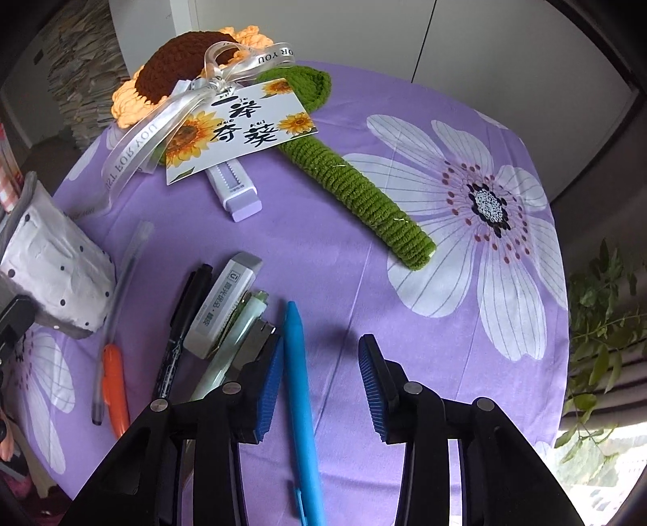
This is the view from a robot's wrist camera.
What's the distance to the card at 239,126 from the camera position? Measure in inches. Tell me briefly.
From where the picture was taken, the card at 239,126 is about 6.0 inches away.
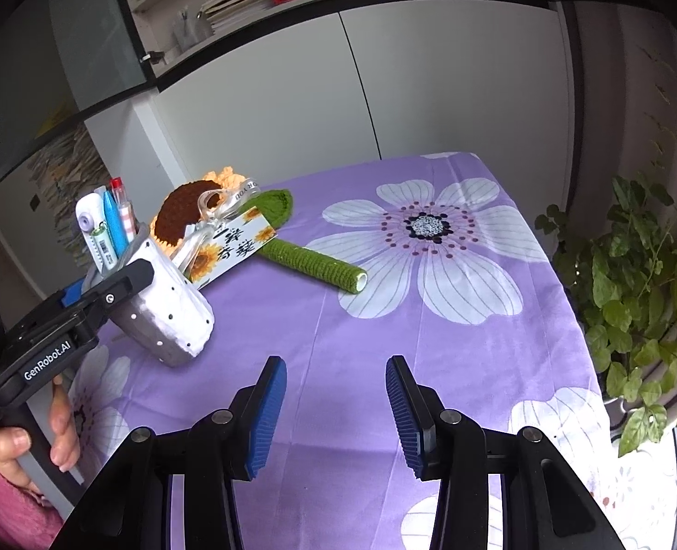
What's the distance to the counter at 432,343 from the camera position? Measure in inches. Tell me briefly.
From where the picture was taken, the counter at 432,343 is about 7.5 inches away.
